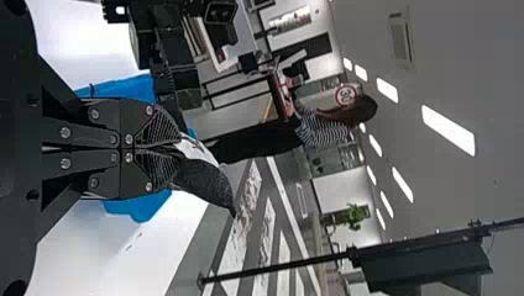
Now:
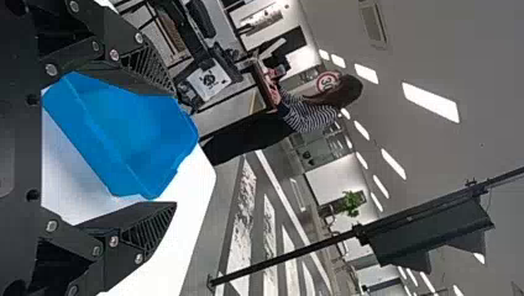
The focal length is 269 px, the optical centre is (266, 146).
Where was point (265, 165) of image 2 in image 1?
[272, 168]
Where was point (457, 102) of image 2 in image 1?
[475, 135]
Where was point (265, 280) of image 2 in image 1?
[255, 283]
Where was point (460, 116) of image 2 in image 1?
[476, 149]
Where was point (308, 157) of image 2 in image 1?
[318, 163]
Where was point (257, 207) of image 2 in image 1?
[258, 210]
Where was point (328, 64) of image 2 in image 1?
[350, 75]
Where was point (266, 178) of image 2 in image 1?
[272, 181]
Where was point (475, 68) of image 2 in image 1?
[499, 103]
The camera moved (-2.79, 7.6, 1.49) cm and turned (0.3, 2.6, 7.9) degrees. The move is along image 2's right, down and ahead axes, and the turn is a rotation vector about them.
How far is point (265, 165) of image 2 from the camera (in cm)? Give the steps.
In image 1: (272, 168)
Lens distortion: small
With the camera's turn undone = (272, 168) rotated by (-0.3, -2.6, -7.9) degrees = (263, 169)
Parallax in y = 169 - 165 = 4 px, too small to triangulate
Estimated depth: about 538.6 cm
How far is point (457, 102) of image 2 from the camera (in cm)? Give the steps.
In image 1: (475, 135)
Lens distortion: small
With the camera's turn undone = (475, 135) rotated by (-0.3, -2.6, -7.9) degrees = (453, 110)
Parallax in y = 110 - 102 = 8 px, too small to triangulate
Estimated depth: about 293.4 cm
